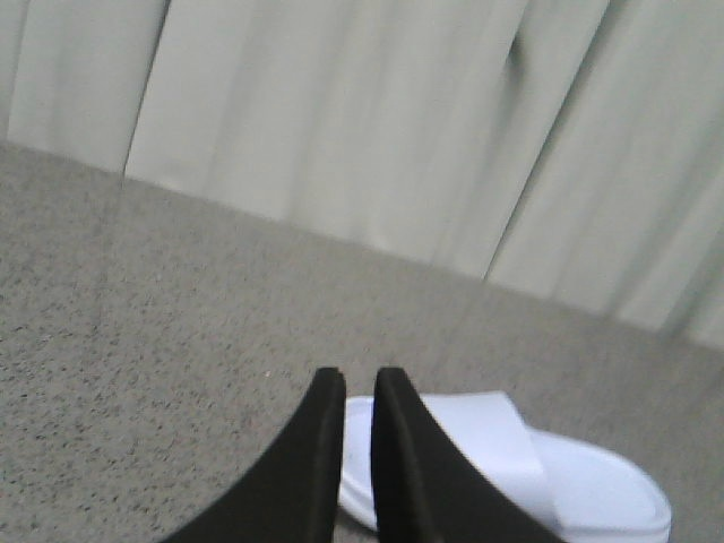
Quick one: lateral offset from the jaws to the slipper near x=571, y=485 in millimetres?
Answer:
135 mm to the right
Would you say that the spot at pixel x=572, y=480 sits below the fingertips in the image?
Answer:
yes
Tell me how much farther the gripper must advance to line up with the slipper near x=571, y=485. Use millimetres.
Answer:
181 mm
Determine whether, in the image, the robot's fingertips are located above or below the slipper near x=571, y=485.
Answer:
above
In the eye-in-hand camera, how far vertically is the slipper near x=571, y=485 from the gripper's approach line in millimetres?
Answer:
192 mm down
